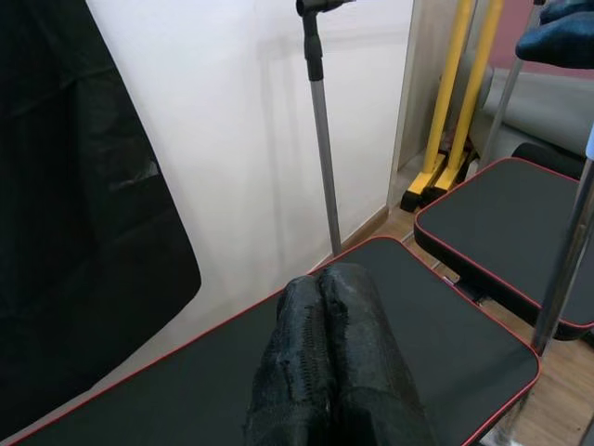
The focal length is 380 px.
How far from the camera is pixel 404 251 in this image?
0.573 m

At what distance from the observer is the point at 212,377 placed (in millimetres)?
444

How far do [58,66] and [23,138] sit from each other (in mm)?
77

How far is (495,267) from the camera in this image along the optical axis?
0.525 metres

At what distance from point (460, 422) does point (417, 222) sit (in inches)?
11.94

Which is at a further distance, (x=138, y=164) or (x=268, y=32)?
(x=268, y=32)

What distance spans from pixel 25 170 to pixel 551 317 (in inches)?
21.98

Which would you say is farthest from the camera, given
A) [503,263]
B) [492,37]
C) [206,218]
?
[492,37]

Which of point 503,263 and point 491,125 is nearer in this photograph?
point 503,263

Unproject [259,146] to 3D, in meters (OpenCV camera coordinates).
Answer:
(-0.075, -0.139, 0.692)

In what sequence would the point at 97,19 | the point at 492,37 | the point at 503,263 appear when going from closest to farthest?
the point at 97,19 → the point at 503,263 → the point at 492,37

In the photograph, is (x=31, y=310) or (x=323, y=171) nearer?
(x=31, y=310)

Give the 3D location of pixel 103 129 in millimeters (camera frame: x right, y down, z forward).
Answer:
(-216, -101, 410)

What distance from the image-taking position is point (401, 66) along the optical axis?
0.918 m

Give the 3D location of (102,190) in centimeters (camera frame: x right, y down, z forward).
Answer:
(-23.1, -3.6, 43.7)

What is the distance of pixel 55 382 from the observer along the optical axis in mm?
479

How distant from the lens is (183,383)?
1.447 feet

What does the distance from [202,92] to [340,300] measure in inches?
21.12

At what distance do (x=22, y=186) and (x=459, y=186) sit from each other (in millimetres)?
646

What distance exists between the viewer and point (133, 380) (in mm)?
450

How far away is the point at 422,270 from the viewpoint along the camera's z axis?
54.4 cm

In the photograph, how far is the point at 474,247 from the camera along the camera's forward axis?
555 mm

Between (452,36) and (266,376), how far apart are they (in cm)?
118.1
